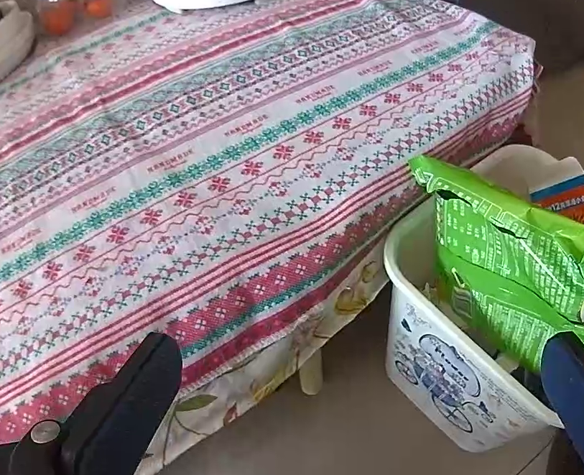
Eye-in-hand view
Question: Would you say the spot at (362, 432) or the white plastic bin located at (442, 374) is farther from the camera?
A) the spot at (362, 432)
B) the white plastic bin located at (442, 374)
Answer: A)

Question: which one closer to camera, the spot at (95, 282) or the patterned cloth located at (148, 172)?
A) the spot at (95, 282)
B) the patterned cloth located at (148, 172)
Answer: A)

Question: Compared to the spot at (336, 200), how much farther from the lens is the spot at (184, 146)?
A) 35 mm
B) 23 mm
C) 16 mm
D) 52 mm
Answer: D)

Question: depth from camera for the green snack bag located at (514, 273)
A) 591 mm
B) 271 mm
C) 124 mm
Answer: B)

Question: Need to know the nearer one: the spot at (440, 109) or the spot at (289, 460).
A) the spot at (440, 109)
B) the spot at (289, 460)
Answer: A)

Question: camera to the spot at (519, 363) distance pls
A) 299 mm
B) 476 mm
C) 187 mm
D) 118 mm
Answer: A)

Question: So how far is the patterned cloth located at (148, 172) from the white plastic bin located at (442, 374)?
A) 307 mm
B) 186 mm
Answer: A)

